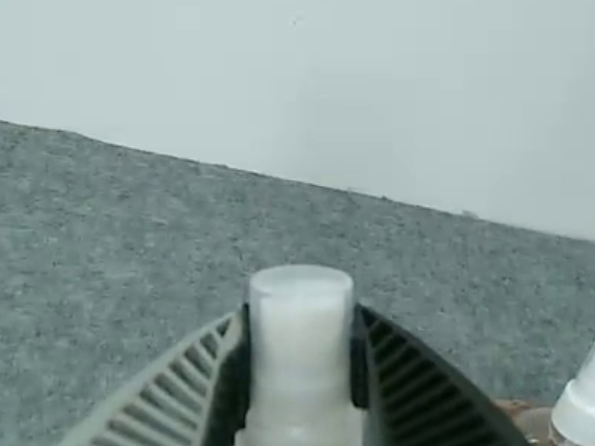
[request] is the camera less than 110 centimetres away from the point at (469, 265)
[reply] yes
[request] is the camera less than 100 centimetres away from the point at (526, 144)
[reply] yes
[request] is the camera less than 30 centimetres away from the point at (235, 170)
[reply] no
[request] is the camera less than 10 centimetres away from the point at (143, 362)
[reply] no
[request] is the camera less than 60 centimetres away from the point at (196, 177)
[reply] yes
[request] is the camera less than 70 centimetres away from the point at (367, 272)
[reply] yes
